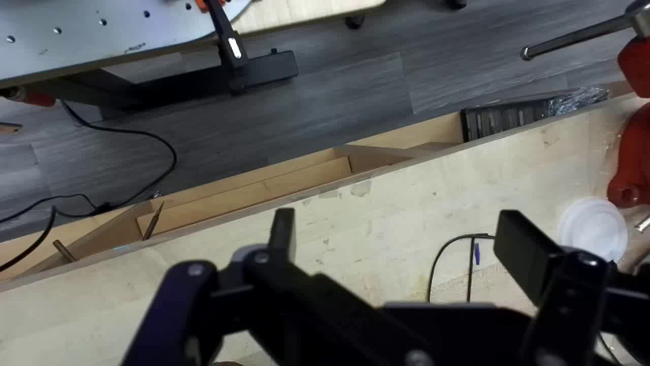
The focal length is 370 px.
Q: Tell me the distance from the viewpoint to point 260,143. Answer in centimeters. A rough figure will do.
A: 126 cm
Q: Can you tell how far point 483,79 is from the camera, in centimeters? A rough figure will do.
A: 140 cm
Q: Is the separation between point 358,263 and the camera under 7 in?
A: No
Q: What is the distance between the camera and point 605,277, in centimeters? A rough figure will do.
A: 11 cm
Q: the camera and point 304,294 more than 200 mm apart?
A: No
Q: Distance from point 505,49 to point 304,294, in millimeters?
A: 1576 mm
